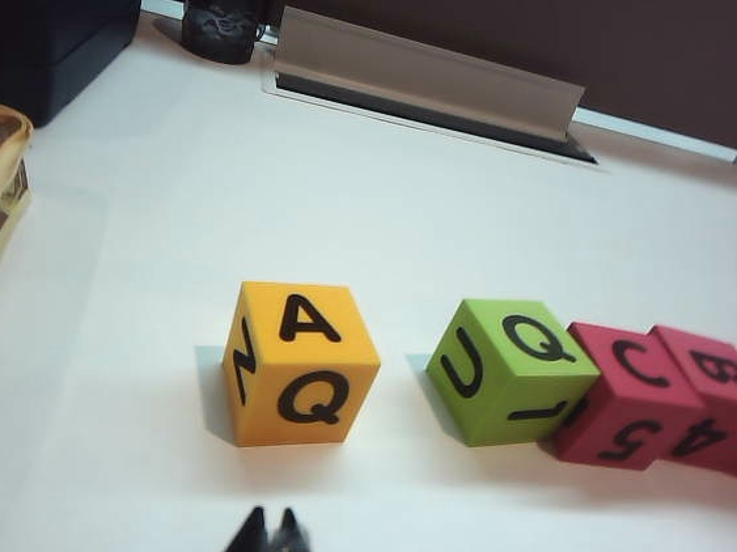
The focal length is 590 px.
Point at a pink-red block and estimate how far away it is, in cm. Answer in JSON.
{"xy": [642, 406], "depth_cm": 27.3}
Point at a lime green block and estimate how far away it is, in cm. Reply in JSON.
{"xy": [508, 370], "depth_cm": 26.0}
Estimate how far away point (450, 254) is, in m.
0.427
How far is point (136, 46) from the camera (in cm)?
56.9
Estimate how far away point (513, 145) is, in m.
0.647
